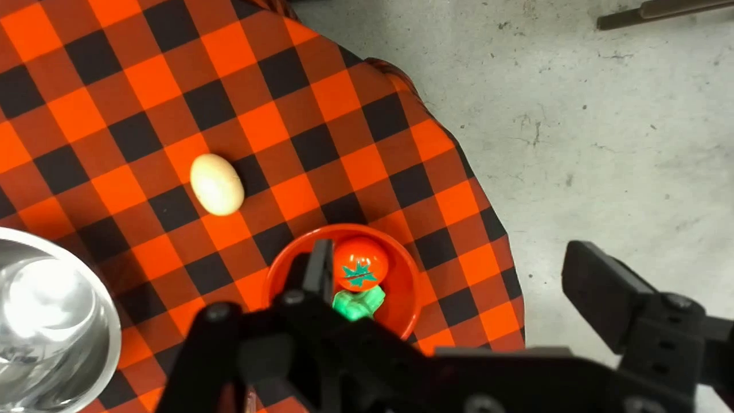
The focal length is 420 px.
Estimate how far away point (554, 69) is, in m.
1.17
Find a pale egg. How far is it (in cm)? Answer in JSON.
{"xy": [217, 184], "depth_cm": 40.1}
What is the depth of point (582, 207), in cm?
127.8
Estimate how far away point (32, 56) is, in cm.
39.4
